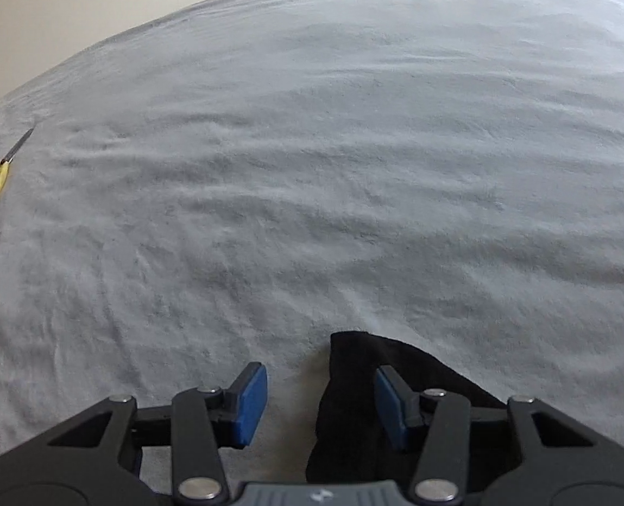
does the point at x=324, y=231 exceed 10 cm in distance from the camera
yes
Measure the straight-line distance from the point at x=310, y=199 to the point at x=344, y=292. (Unit: centimeters) A rough figure will do. Use a full sentence.
The direct distance between the point at x=310, y=199 and the point at x=344, y=292 works out to 8 cm.
As seen in the photo, which lies farther from the camera: the point at x=28, y=156 or the point at x=616, y=308? Use a full sentence.
Ranking the point at x=28, y=156 and the point at x=616, y=308 by depth, the farther comes out as the point at x=28, y=156.
I want the depth gap: how far behind the point at x=344, y=292 is the point at x=310, y=199, in centimeters? A rough figure will do. Use a full sentence.
The camera's distance to the point at x=310, y=199 is greater than its distance to the point at x=344, y=292 by 5 cm.
How far away does the point at x=301, y=238 sit from the point where this was shot, in centimeters? A rough figure will do. Use a full sentence.
The z-distance from the camera to the point at x=301, y=238 is 24 cm.
Need depth of the point at x=97, y=93 from the camera. (Unit: centimeters) A rough figure will do. Use a full sentence.
The depth of the point at x=97, y=93 is 52 cm.
